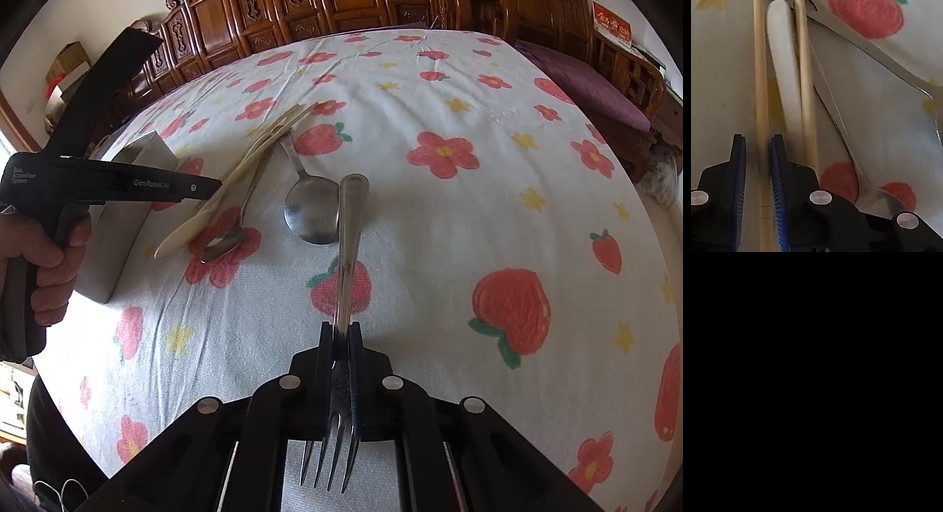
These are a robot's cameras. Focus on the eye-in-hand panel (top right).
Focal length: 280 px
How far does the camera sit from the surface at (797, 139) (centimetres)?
13.2
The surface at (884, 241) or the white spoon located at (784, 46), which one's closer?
surface at (884, 241)
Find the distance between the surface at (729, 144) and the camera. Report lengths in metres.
0.128
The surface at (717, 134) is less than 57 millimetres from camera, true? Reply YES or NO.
NO
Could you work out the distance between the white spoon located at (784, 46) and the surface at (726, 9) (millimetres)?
39
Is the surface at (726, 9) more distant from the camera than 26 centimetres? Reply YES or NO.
NO
